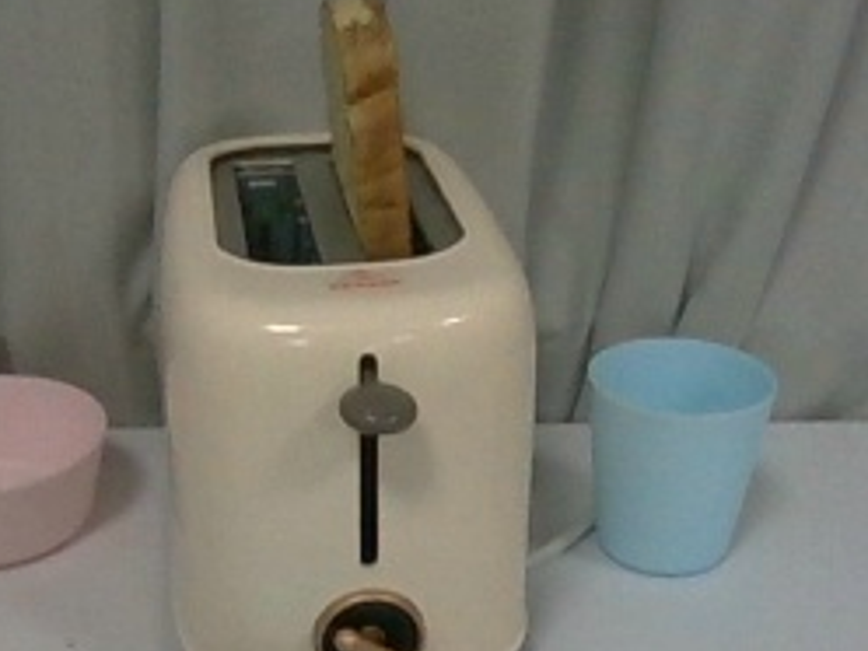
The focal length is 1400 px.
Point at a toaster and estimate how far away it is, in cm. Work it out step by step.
Location: (348, 393)
Endpoints: (166, 414), (533, 414)
Apparent span = 533 - 166 = 367 px
Physical span ~ 12.8 cm
Distance from the camera = focal length * physical span / apparent span = 1400 * 12.8 / 367 = 48.8 cm
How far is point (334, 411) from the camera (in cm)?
45.8
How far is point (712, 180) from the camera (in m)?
0.64
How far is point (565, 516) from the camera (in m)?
0.64
